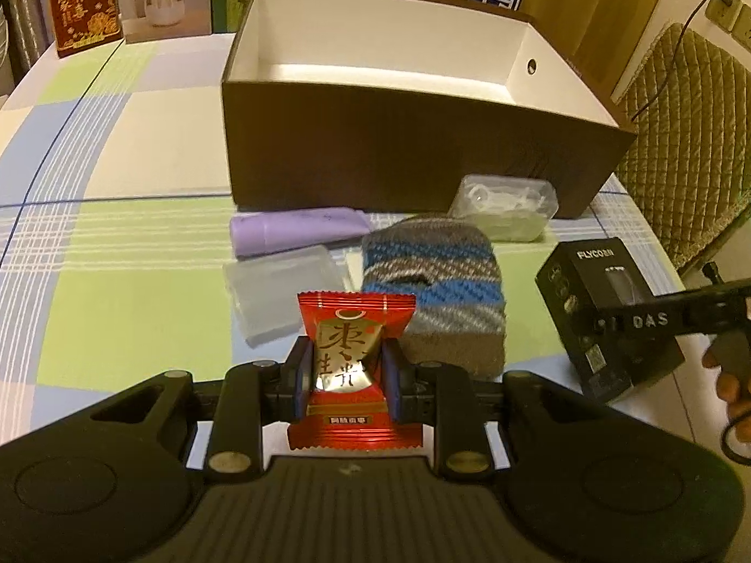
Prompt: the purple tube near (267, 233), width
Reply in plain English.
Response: Probably around 2.8 centimetres.

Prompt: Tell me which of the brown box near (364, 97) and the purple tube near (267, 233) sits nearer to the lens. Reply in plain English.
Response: The closer one is the brown box.

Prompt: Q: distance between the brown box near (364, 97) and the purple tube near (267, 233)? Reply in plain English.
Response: 11.8 centimetres or so.

